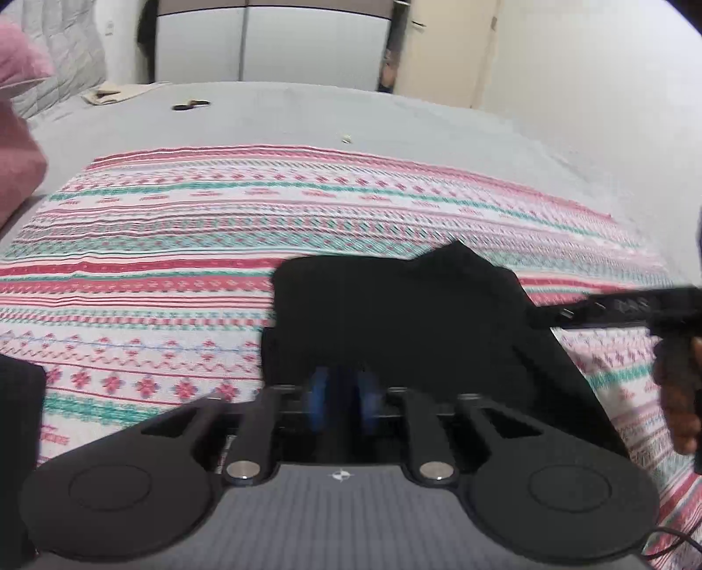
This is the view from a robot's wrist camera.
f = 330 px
in the picture how much farther away the grey bed @ (308, 114) is than the spot at (267, 226)
I need it in cm. Tell me briefly. -> It's 37.8 centimeters farther away.
Along the viewing direction, how far away is the black pants @ (395, 316) in cm? Tell me briefly. -> 23.4 centimeters, roughly.
How far off is the spot at (533, 288) from whoever took this picture in cm? Tell me briefly. -> I'd say 32.6 centimeters.
Nearer to camera: the spot at (613, 256), or the spot at (108, 340)? Tell me briefly. -> It looks like the spot at (108, 340) is nearer.
Say how far the grey bed @ (308, 114) is from the spot at (108, 340). I need it in cm. Tell me briefly. -> roughly 70.9 centimeters
I need the actual distance from the spot at (506, 168) to the black pants @ (395, 316), not the on-screen one. I need it in cm. Tell me briefly. -> Looks like 62.8 centimeters.
Which is further off, the spot at (79, 373) or the spot at (468, 47)? Tell me briefly. -> The more distant is the spot at (468, 47).
